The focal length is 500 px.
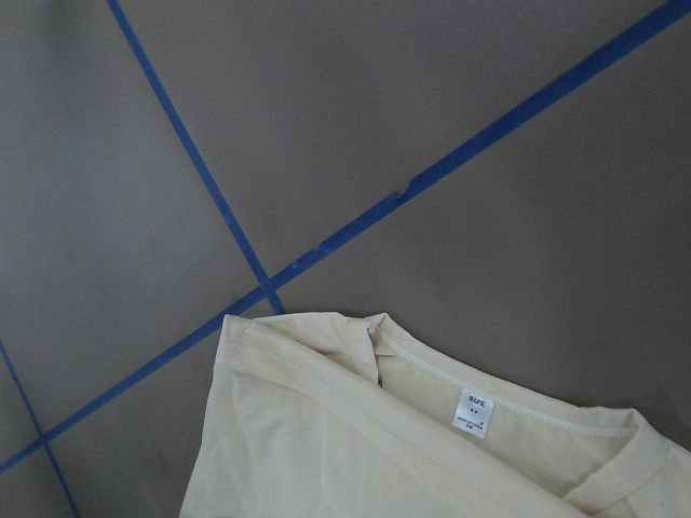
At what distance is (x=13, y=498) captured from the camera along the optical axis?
0.620 m

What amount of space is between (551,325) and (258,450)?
0.809ft

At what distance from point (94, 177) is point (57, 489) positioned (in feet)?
1.207

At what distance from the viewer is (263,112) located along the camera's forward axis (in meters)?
0.351

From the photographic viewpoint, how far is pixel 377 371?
0.333m

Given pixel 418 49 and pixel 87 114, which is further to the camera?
pixel 87 114

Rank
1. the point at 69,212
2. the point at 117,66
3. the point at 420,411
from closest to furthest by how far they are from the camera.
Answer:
the point at 420,411, the point at 117,66, the point at 69,212

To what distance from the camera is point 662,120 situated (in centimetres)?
23.9

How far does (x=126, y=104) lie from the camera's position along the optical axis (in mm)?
419

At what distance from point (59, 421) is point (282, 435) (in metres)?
0.309

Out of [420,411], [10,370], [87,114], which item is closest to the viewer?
[420,411]

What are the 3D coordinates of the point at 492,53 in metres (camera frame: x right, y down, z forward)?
(0.079, -0.111, 0.271)

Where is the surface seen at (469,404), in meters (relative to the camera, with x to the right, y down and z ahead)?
(0.075, 0.090, 0.306)

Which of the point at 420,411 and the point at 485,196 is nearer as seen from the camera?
the point at 485,196

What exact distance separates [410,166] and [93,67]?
1.014ft

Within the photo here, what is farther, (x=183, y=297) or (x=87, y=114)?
(x=87, y=114)

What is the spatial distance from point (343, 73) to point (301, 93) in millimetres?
34

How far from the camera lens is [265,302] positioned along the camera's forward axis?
1.226ft

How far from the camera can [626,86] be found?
0.802 ft

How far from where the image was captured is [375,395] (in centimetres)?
33.7

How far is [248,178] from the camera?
36.5 cm

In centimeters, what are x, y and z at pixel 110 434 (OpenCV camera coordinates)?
(-23.6, 17.7, 49.8)

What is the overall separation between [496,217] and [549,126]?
0.055 meters
